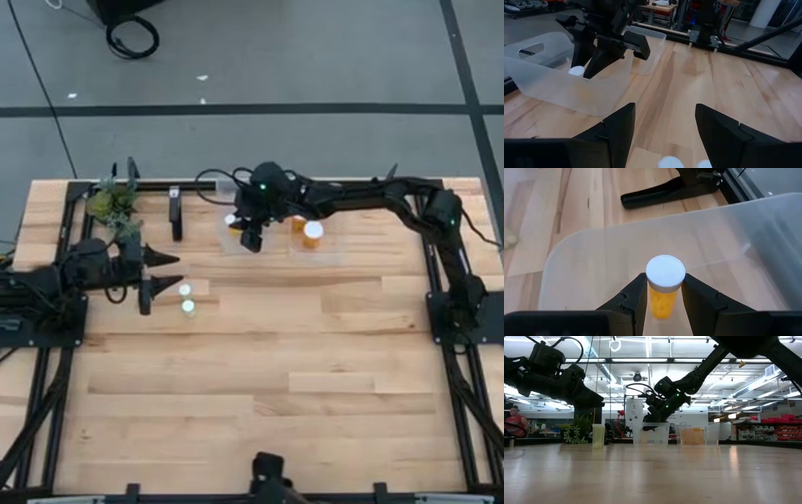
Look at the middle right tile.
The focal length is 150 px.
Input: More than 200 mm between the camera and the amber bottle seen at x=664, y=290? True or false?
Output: False
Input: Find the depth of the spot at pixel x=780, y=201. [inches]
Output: 4.3 in from the camera.
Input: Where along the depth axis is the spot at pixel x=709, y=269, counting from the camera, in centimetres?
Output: Roughly 17.1 cm.
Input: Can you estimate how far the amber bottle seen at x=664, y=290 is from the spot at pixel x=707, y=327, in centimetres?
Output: My estimate is 3.4 cm.
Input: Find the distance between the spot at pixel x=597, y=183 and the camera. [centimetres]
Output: About 24.5 cm from the camera.
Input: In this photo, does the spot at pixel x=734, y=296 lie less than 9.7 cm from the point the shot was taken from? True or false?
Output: False
